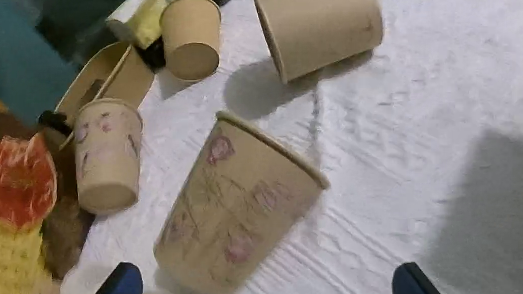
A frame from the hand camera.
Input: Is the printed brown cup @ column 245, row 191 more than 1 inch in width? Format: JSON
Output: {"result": true}
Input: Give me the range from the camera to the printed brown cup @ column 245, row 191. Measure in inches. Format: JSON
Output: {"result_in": 5.5}
